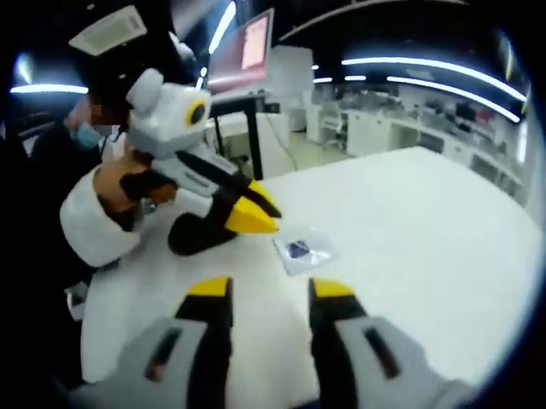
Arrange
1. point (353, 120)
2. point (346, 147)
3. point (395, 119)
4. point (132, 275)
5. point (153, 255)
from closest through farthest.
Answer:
point (132, 275) → point (153, 255) → point (395, 119) → point (353, 120) → point (346, 147)

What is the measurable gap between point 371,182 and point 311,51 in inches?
193.04

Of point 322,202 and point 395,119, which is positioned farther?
point 395,119

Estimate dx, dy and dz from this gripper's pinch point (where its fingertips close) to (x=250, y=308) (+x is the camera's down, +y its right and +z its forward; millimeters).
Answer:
(34, -29, 3)

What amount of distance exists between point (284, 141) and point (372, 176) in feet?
5.564

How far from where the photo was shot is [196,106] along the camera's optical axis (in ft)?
0.458

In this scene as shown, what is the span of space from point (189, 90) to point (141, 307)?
220mm

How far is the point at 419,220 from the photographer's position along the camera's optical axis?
0.601 ft

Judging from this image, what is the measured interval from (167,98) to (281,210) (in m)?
0.192

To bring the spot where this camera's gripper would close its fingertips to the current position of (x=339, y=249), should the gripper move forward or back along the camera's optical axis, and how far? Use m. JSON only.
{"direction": "forward", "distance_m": 0.044}

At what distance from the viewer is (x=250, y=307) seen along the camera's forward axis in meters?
0.131

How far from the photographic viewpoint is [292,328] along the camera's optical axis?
0.366ft

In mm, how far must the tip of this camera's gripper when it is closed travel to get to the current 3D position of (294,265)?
39

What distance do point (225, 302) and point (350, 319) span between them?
62mm

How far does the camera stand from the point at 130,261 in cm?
17.5

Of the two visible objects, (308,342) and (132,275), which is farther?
(132,275)

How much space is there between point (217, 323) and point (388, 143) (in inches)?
105.85

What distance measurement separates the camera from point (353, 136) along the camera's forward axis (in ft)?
8.219

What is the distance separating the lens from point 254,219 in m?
0.160

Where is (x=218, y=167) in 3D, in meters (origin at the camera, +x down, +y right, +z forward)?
(-0.035, -0.054, 0.175)

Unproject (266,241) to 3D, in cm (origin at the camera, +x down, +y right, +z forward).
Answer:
(4.4, -0.6, 19.4)

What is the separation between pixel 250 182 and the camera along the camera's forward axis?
0.190 metres

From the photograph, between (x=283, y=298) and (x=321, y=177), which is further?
(x=321, y=177)

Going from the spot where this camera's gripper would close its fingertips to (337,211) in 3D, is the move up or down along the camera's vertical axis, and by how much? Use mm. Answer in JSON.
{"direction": "up", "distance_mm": 42}

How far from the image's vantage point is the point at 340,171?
1.061 ft

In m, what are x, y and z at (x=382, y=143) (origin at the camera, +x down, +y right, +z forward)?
(-0.821, 1.558, 2.065)

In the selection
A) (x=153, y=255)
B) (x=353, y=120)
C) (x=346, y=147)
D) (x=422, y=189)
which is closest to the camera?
(x=153, y=255)
